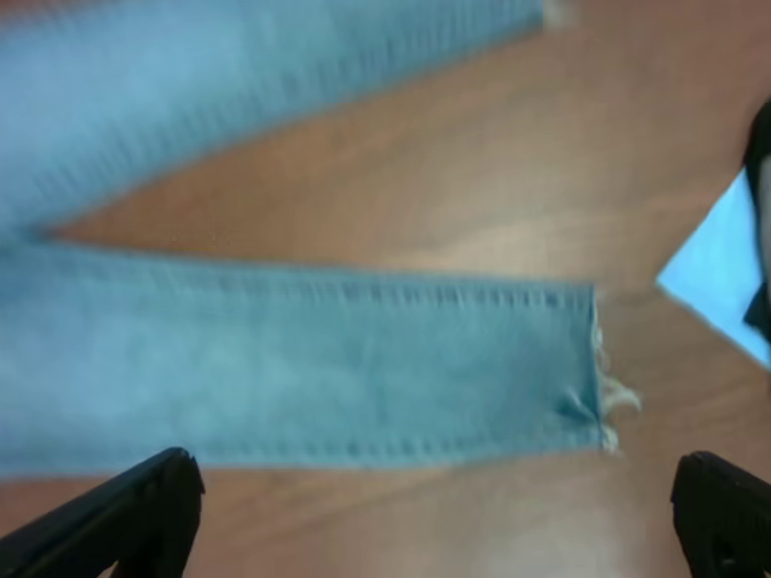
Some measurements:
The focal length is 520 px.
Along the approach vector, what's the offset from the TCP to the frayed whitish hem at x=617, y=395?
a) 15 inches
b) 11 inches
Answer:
b
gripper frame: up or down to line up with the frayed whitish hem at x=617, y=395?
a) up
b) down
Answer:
b
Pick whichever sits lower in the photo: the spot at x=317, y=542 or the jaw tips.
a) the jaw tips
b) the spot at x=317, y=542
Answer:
b
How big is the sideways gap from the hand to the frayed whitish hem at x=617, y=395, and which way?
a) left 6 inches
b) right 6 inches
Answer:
b
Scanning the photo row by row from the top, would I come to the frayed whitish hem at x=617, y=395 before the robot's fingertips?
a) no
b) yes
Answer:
b
